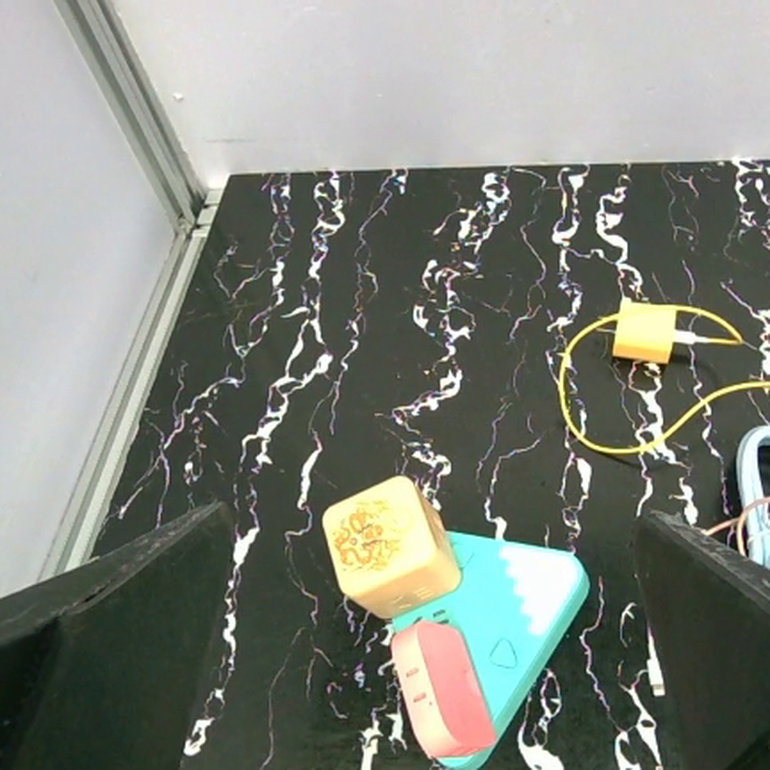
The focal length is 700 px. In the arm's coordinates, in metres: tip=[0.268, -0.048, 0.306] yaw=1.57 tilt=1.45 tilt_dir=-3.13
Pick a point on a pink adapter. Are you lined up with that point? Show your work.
Pink adapter: at (451, 722)
Where the gripper would land if lowered vertically: (483, 732)
Gap right in the image ≈ -0.014 m
Gap up in the image ≈ 0.000 m
Image right, in the arm's axes = (cos(yaw), sin(yaw)) = (cos(1.57), sin(1.57)) = (0.001, 1.000)
Image up, in the arm's axes = (-sin(yaw), cos(yaw)) = (-1.000, 0.001)
Move = gap right · image right + gap up · image up = -0.014 · (0.001, 1.000) + 0.000 · (-1.000, 0.001) = (0.000, -0.014) m
New position = tip + move = (0.268, -0.048) + (0.000, -0.014) = (0.268, -0.062) m
Distance to move = √(0.000² + (-0.014)²) = 0.014 m
Lined up (within 0.02 m)? 0.014 < 0.02, so yes
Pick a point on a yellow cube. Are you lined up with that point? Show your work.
Yellow cube: at (389, 542)
Where the gripper would land if lowered vertically: (483, 732)
Gap right in the image ≈ -0.047 m
Gap up in the image ≈ 0.089 m
Image right, in the arm's axes = (cos(yaw), sin(yaw)) = (cos(1.57), sin(1.57)) = (0.001, 1.000)
Image up, in the arm's axes = (-sin(yaw), cos(yaw)) = (-1.000, 0.001)
Move = gap right · image right + gap up · image up = -0.047 · (0.001, 1.000) + 0.089 · (-1.000, 0.001) = (-0.089, -0.047) m
New position = tip + move = (0.268, -0.048) + (-0.089, -0.047) = (0.179, -0.095) m
Distance to move = √((-0.089)² + (-0.047)²) = 0.101 m
Lined up (within 0.02 m)? 0.101 ≥ 0.02, so no
